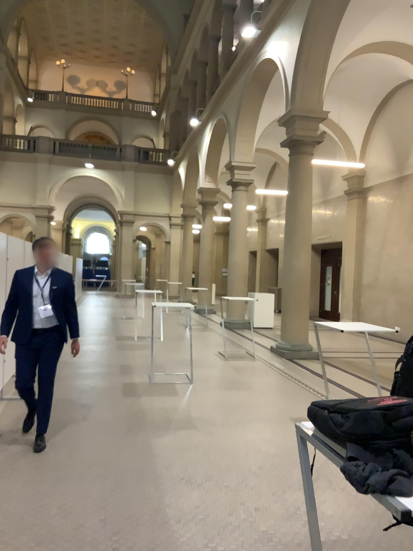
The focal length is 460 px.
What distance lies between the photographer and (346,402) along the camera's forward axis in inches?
53.0

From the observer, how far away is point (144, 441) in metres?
4.19

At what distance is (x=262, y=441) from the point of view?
4270mm

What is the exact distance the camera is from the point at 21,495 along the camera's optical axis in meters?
3.18

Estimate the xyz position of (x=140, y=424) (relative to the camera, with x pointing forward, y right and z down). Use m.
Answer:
(4.61, -0.66, 1.54)

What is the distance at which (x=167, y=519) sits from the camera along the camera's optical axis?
2.94 metres

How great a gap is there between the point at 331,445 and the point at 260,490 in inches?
91.8

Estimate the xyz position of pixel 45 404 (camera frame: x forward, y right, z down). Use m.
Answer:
(4.07, -1.42, 1.19)

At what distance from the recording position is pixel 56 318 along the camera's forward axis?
159 inches

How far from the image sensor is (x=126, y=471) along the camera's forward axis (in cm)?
357

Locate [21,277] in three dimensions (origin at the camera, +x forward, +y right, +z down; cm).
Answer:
(410, -163, 7)

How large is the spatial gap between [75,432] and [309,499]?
285 cm

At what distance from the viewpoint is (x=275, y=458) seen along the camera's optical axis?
390 cm

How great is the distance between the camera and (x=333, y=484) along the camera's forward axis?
3541 millimetres
